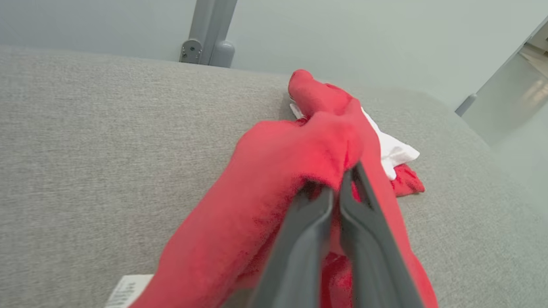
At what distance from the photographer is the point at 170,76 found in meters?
0.352

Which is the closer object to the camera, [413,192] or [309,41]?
[413,192]

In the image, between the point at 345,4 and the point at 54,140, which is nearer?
the point at 54,140

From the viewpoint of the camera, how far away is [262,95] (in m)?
0.380

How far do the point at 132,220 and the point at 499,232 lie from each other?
1.305ft

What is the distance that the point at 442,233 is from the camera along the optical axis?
1.044ft

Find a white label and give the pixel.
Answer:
(123, 299)

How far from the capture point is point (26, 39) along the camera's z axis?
54.9 cm

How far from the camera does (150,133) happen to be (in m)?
0.274

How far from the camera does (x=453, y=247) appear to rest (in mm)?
311

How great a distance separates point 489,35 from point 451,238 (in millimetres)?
865

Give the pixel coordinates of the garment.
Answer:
(270, 181)

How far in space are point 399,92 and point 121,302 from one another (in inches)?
19.95

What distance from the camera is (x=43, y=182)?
0.218 meters

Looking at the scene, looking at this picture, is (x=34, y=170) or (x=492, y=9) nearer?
(x=34, y=170)

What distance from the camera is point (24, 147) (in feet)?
0.757

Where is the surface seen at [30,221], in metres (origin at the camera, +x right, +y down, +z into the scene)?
(-0.137, 0.038, 0.200)

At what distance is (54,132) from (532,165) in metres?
1.995

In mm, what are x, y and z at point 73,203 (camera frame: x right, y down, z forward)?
(-122, 30, 216)
